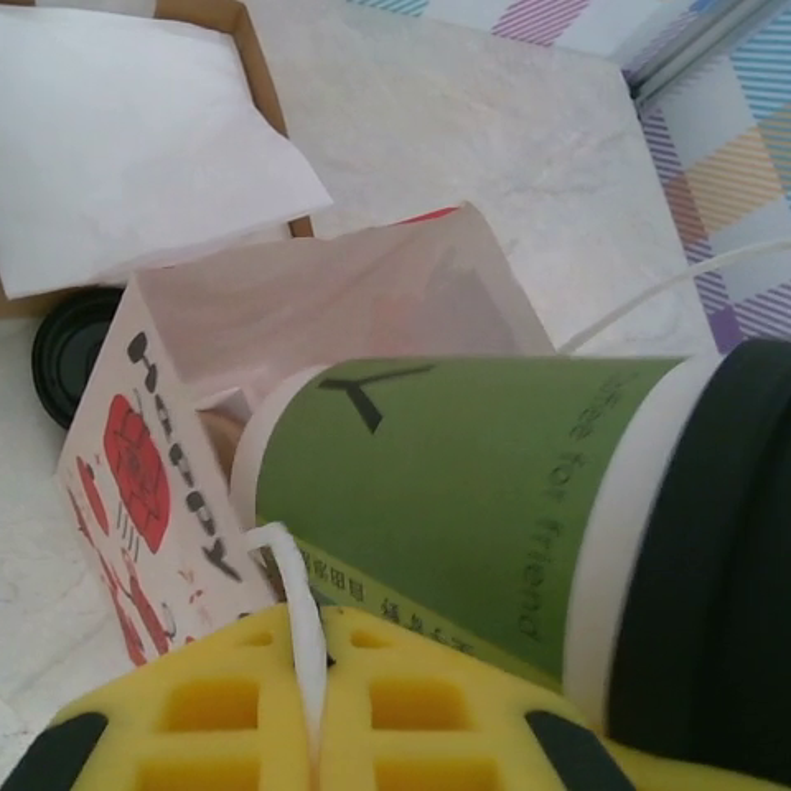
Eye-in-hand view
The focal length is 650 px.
(1) does the black lid at <709, 490> fall within 8 centimeters of gripper tips
Solution: Yep
(2) Please tell me the depth of the takeout coffee as seen from the camera. Give it in cm.
Solution: Roughly 8.4 centimeters
(3) Say the move that gets the fingers lined up with the takeout coffee. Give it in cm.
Solution: 3.8 centimeters right; 2.0 centimeters up
